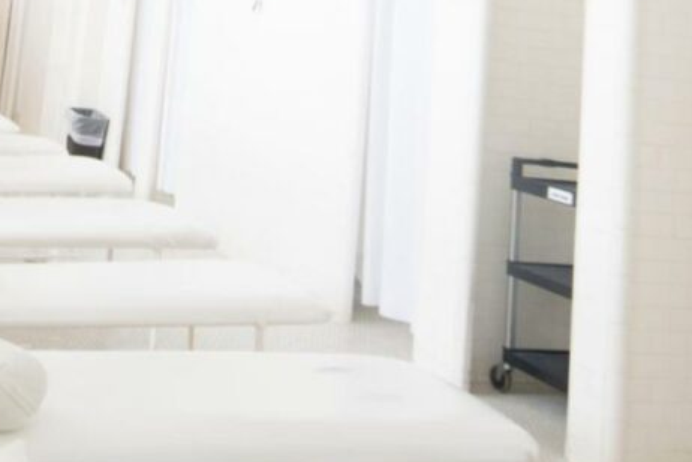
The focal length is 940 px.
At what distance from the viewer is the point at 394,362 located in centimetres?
241

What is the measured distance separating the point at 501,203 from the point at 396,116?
0.74m

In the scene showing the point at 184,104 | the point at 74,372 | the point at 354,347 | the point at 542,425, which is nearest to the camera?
the point at 74,372

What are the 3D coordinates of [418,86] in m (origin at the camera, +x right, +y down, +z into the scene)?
(0.32, -0.66, 4.36)

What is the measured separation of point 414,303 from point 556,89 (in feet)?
3.64

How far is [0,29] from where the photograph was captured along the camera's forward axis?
32.4 feet

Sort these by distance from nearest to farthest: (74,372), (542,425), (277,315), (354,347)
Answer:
(74,372) → (277,315) → (542,425) → (354,347)

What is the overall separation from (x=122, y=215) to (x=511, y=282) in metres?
1.61

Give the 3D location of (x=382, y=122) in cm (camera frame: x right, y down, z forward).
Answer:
(17, -51, 449)

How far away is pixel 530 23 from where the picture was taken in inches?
157

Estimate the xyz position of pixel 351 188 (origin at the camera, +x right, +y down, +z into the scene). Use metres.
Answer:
(0.02, -0.20, 4.46)

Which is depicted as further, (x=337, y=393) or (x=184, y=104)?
(x=184, y=104)

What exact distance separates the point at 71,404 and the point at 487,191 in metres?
2.39

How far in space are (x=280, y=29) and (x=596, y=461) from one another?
2886mm

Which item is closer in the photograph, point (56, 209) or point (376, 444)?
point (376, 444)

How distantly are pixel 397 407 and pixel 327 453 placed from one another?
241mm

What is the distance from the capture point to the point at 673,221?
121 inches

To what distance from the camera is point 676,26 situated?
10.1ft

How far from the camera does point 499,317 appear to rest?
13.0 feet

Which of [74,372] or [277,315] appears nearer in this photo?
[74,372]

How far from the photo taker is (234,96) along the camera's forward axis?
536 cm

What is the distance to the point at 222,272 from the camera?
3.11 metres

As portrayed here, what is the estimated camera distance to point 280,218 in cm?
491
